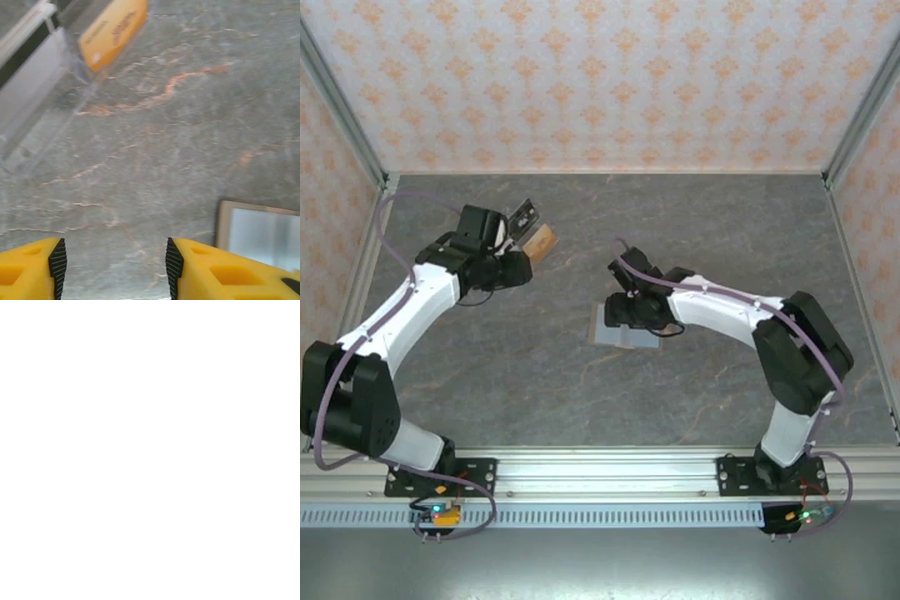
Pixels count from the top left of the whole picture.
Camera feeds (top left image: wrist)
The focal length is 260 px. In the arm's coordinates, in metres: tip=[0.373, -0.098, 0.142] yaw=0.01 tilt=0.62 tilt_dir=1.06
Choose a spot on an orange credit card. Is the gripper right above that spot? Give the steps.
Orange credit card: at (112, 29)
Going straight down, the gripper lands at: (67, 208)
Offset right in the picture ≈ 0.030 m
Offset up in the picture ≈ 0.142 m
Picture right, in the arm's axes = (cos(yaw), sin(yaw)) = (cos(0.01), sin(0.01)) = (1.000, 0.010)
Picture up, in the arm's axes = (-sin(yaw), cos(yaw)) = (-0.010, 1.000)
Move = offset right · picture right + offset up · picture up = 0.030 · (1.000, 0.010) + 0.142 · (-0.010, 1.000) = (0.029, 0.142) m
Target = tip + move = (0.373, -0.098) + (0.029, 0.142) = (0.402, 0.044) m
Length of the move = √(0.029² + 0.142²) = 0.145 m
Lined up (within 0.02 m)? 0.145 ≥ 0.02, so no
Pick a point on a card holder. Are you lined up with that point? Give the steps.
Card holder: at (12, 84)
Going straight down, the gripper lands at: (67, 208)
Offset right in the picture ≈ -0.041 m
Offset up in the picture ≈ 0.084 m
Picture right, in the arm's axes = (cos(yaw), sin(yaw)) = (cos(0.01), sin(0.01)) = (1.000, 0.010)
Picture up, in the arm's axes = (-sin(yaw), cos(yaw)) = (-0.010, 1.000)
Move = offset right · picture right + offset up · picture up = -0.041 · (1.000, 0.010) + 0.084 · (-0.010, 1.000) = (-0.042, 0.084) m
Target = tip + move = (0.373, -0.098) + (-0.042, 0.084) = (0.331, -0.014) m
Length of the move = √((-0.042)² + 0.084²) = 0.094 m
Lined up (within 0.02 m)? 0.094 ≥ 0.02, so no
